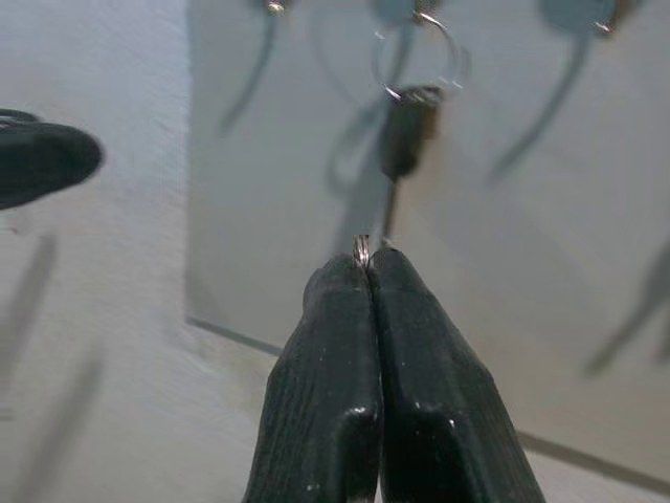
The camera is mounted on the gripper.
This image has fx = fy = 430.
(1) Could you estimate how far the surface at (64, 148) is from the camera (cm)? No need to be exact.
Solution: Estimated at 14 centimetres.
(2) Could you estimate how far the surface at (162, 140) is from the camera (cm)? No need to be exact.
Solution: Estimated at 20 centimetres.
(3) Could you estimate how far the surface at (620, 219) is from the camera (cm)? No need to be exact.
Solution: Estimated at 14 centimetres.
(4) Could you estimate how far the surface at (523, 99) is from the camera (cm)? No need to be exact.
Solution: Estimated at 14 centimetres.
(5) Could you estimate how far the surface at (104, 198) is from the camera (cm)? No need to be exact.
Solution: Estimated at 23 centimetres.
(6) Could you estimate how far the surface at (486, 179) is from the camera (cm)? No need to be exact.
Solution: Estimated at 15 centimetres.
